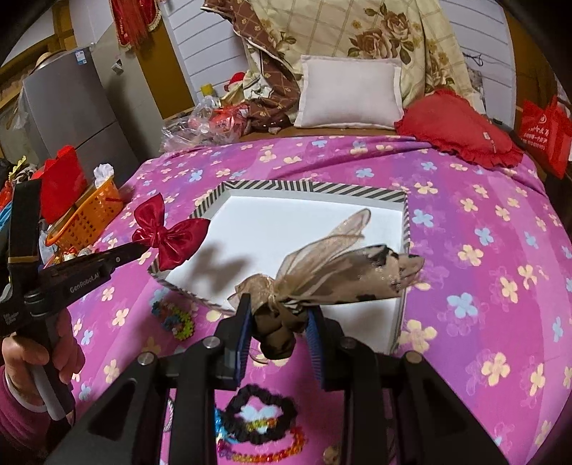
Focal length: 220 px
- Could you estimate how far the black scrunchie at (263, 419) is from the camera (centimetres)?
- roughly 15.6 centimetres
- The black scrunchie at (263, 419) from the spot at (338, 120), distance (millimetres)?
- roughly 819 millimetres
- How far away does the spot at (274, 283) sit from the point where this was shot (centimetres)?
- roughly 11.9 centimetres
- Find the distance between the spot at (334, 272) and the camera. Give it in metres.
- roughly 0.097 metres
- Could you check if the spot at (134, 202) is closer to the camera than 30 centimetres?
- no
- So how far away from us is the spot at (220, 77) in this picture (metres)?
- roughly 0.899 metres
